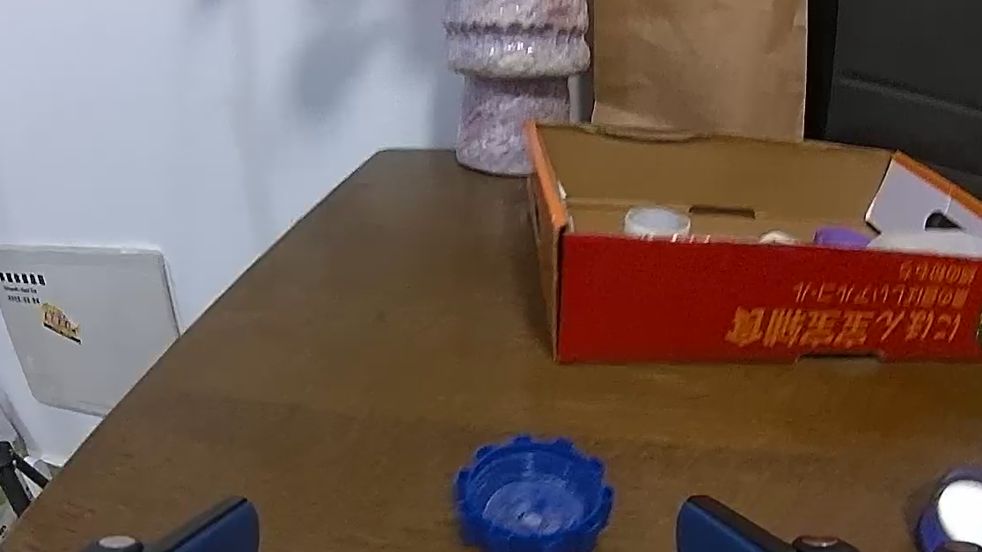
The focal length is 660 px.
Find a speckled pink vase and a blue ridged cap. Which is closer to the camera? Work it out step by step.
Speckled pink vase: pixel (518, 18), depth ≈ 49.3 cm
Blue ridged cap: pixel (533, 501), depth ≈ 22.6 cm
Compare the depths: 22.6 < 49.3
Answer: blue ridged cap
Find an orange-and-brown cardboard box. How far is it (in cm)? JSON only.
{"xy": [724, 295], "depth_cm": 29.6}
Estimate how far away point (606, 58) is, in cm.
57.1
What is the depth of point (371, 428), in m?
0.28
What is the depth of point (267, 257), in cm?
43.7
